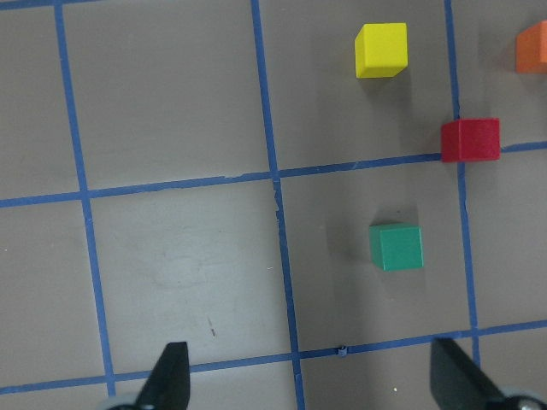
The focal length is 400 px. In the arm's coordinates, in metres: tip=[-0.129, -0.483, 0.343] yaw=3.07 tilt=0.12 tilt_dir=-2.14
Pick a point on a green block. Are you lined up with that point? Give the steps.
Green block: at (396, 243)
Going straight down, the gripper lands at: (273, 248)
Offset right in the image ≈ 0.142 m
Offset up in the image ≈ 0.009 m
Image right, in the arm's axes = (cos(yaw), sin(yaw)) = (cos(3.07), sin(3.07)) = (-0.997, 0.072)
Image up, in the arm's axes = (-sin(yaw), cos(yaw)) = (-0.072, -0.997)
Move = offset right × image right + offset up × image up = 0.142 × (-0.997, 0.072) + 0.009 × (-0.072, -0.997) = (-0.142, 0.001) m
New position = tip + move = (-0.129, -0.483) + (-0.142, 0.001) = (-0.271, -0.482) m
Distance to move = √((-0.142)² + 0.001²) = 0.142 m
Lined up (within 0.02 m)? 0.142 ≥ 0.02, so no
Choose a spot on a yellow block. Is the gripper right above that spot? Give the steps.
Yellow block: at (380, 42)
Going straight down, the gripper lands at: (273, 248)
Offset right in the image ≈ 0.124 m
Offset up in the image ≈ 0.238 m
Image right, in the arm's axes = (cos(yaw), sin(yaw)) = (cos(3.07), sin(3.07)) = (-0.997, 0.072)
Image up, in the arm's axes = (-sin(yaw), cos(yaw)) = (-0.072, -0.997)
Move = offset right × image right + offset up × image up = 0.124 × (-0.997, 0.072) + 0.238 × (-0.072, -0.997) = (-0.141, -0.228) m
New position = tip + move = (-0.129, -0.483) + (-0.141, -0.228) = (-0.270, -0.711) m
Distance to move = √((-0.141)² + (-0.228)²) = 0.268 m
Lined up (within 0.02 m)? 0.268 ≥ 0.02, so no
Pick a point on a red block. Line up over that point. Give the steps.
Red block: at (470, 138)
Going straight down, the gripper lands at: (273, 248)
Offset right in the image ≈ 0.229 m
Offset up in the image ≈ 0.128 m
Image right, in the arm's axes = (cos(yaw), sin(yaw)) = (cos(3.07), sin(3.07)) = (-0.997, 0.072)
Image up, in the arm's axes = (-sin(yaw), cos(yaw)) = (-0.072, -0.997)
Move = offset right × image right + offset up × image up = 0.229 × (-0.997, 0.072) + 0.128 × (-0.072, -0.997) = (-0.238, -0.111) m
New position = tip + move = (-0.129, -0.483) + (-0.238, -0.111) = (-0.367, -0.594) m
Distance to move = √((-0.238)² + (-0.111)²) = 0.263 m
Lined up before moving (within 0.02 m)? 0.263 ≥ 0.02, so no
